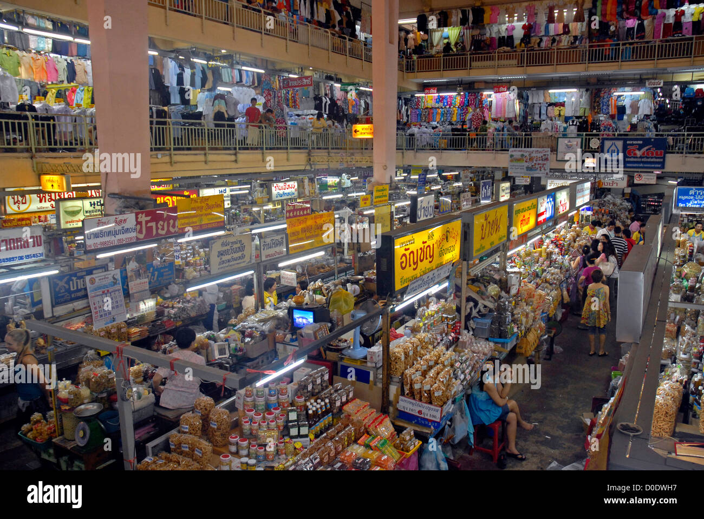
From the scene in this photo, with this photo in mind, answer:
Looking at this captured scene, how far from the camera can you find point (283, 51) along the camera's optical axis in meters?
17.5

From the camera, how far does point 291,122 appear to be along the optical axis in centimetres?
1978

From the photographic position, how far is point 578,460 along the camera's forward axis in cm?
657

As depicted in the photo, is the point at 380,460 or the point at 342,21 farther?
the point at 342,21

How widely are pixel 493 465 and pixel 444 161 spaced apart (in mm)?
17121

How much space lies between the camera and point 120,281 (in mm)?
6344

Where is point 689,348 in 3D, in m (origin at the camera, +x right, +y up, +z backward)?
(3.50, -0.92, -5.35)

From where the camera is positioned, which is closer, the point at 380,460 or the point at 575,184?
the point at 380,460

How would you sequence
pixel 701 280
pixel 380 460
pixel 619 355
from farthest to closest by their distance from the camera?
pixel 619 355 > pixel 701 280 > pixel 380 460

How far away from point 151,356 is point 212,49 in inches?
575

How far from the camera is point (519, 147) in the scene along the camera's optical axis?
2170cm

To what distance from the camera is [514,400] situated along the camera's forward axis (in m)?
8.14

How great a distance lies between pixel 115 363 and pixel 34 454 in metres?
3.65

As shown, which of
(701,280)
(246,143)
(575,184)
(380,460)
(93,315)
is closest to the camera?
(380,460)

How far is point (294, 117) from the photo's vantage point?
66.9 feet

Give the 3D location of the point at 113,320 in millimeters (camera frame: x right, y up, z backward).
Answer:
(-2902, -744, -6270)

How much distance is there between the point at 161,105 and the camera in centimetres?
1516

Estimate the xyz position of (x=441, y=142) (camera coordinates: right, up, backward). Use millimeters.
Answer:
(3924, 5153, -22703)

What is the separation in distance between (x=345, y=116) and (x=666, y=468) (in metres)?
21.7

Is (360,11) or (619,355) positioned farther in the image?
(360,11)

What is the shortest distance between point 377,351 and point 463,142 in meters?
18.8

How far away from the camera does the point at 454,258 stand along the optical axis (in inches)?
263

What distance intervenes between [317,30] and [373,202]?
10.1 m
